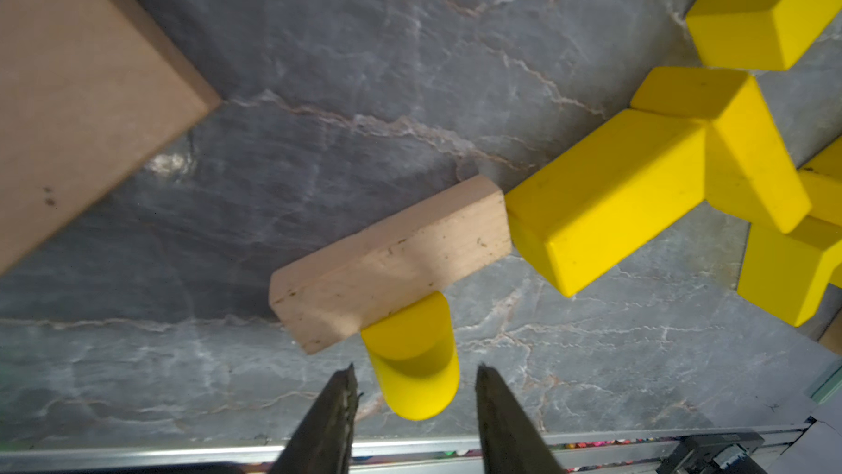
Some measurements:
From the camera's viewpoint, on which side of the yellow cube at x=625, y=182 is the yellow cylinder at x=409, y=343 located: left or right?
left
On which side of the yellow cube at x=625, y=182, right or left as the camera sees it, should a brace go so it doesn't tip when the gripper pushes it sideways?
right
